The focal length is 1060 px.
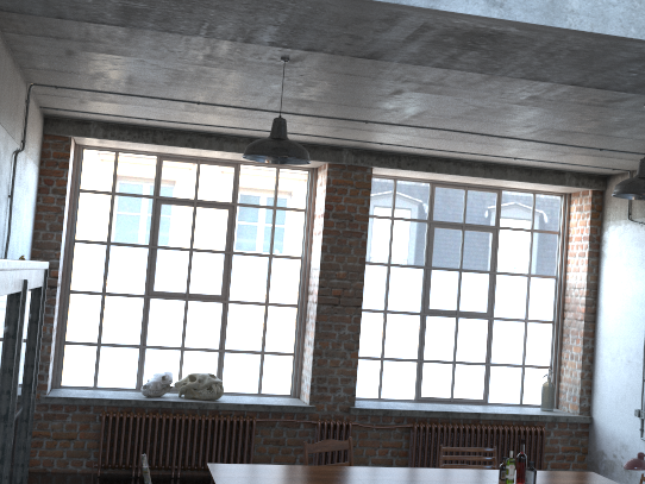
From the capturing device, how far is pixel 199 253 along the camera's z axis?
1313 centimetres

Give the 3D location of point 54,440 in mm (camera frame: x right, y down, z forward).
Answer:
(-2922, 2174, 12022)

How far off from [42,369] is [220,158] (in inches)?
127

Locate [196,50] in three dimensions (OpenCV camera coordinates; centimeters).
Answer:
(-91, -139, 775)

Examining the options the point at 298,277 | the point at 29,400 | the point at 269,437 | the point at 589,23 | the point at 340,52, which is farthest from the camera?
the point at 298,277

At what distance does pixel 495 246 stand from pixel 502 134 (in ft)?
11.5

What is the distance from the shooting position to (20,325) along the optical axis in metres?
4.51

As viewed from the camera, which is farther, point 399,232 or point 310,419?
point 399,232

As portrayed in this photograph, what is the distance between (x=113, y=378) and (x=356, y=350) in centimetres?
290

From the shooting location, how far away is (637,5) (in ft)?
14.4

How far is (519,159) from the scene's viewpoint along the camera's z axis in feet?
40.6

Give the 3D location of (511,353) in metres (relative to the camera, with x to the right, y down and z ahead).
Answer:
(2.49, 1.48, 13.82)

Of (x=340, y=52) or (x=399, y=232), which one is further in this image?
(x=399, y=232)

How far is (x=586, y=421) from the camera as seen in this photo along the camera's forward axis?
1307 centimetres

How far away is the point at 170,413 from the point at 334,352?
199cm

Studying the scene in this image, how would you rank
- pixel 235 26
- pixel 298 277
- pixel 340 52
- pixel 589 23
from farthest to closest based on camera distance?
pixel 298 277
pixel 340 52
pixel 235 26
pixel 589 23

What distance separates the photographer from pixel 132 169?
42.7 feet

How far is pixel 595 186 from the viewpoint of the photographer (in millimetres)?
13164

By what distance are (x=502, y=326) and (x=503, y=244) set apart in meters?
1.08

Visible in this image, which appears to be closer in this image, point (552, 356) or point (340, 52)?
point (340, 52)

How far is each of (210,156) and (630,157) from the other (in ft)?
16.4

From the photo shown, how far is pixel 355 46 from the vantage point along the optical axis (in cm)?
504

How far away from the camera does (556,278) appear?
1394 centimetres
